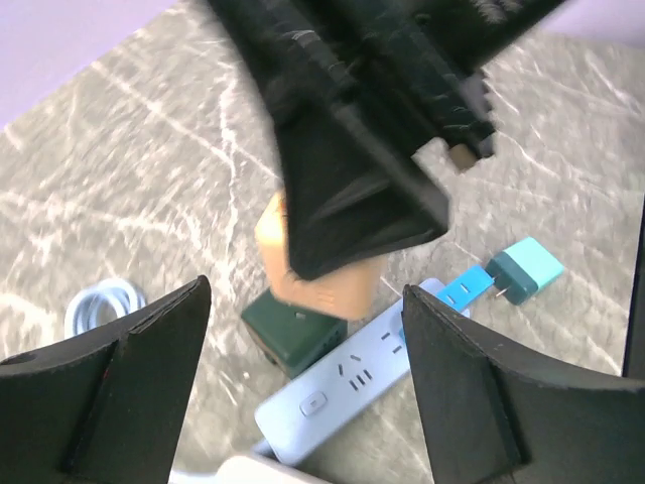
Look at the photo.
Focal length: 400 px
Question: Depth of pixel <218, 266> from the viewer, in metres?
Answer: ~0.365 m

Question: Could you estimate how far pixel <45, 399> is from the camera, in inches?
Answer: ~2.5 in

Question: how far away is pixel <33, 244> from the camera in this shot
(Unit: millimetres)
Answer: ~390 mm

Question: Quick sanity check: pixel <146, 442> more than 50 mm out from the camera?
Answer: Yes

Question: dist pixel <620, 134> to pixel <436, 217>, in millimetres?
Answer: ~444 mm

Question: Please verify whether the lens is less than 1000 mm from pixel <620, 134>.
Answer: Yes

